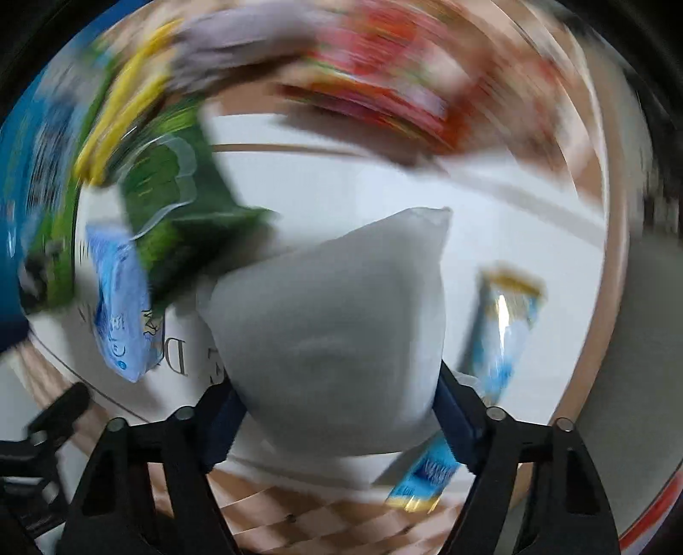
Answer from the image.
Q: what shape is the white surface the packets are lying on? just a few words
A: round, with a curved edge
Q: How far does the surface at 519,414 lie from the point of view of this shot? (in cm)
A: around 17.8cm
Q: What is the depth value of the surface at 223,122? (in cm)
A: around 15.8cm
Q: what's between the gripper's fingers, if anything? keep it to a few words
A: a white, pillow-like packet
Q: What is the direct line distance between the surface at 528,161 and the surface at 366,163? (in cm)
A: around 13.2cm
Q: Does the blue-and-gold packet near 503,329 lie beyond 6.8cm of the camera? Yes or no?
A: yes
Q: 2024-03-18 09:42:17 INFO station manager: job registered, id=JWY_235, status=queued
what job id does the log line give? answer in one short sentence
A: the job id is JWY_235.
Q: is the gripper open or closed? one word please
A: open
